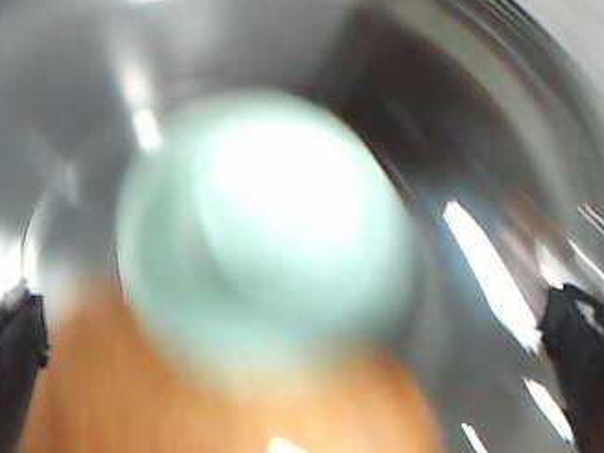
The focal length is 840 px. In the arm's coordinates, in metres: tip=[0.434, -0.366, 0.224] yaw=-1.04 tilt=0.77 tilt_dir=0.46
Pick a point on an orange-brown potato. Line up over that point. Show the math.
Orange-brown potato: pixel (235, 437)
Where the gripper would land: (294, 336)
Gap right in the image ~ -0.009 m
Gap up in the image ~ -0.014 m
Image right, in the arm's axes = (cos(yaw), sin(yaw)) = (cos(-1.04), sin(-1.04)) = (0.506, -0.862)
Image up, in the arm's axes = (-sin(yaw), cos(yaw)) = (0.862, 0.506)
Move = gap right * image right + gap up * image up = -0.009 * (0.506, -0.862) + (-0.014) * (0.862, 0.506) = (-0.017, 0.001) m
Target = tip + move = (0.434, -0.366) + (-0.017, 0.001) = (0.417, -0.365) m
Distance to move = sqrt((-0.017)**2 + 0.001**2) = 0.017 m
Lined up already (within 0.02 m)? 0.017 < 0.02, so yes
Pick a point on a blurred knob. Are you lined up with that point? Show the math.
Blurred knob: pixel (266, 232)
Where the gripper would land: (294, 336)
Gap right in the image ~ -0.005 m
Gap up in the image ~ 0.015 m
Image right, in the arm's axes = (cos(yaw), sin(yaw)) = (cos(-1.04), sin(-1.04)) = (0.506, -0.862)
Image up, in the arm's axes = (-sin(yaw), cos(yaw)) = (0.862, 0.506)
Move = gap right * image right + gap up * image up = -0.005 * (0.506, -0.862) + 0.015 * (0.862, 0.506) = (0.010, 0.012) m
Target = tip + move = (0.434, -0.366) + (0.010, 0.012) = (0.444, -0.354) m
Distance to move = sqrt(0.010**2 + 0.012**2) = 0.016 m
Lined up (within 0.02 m)? 0.016 < 0.02, so yes
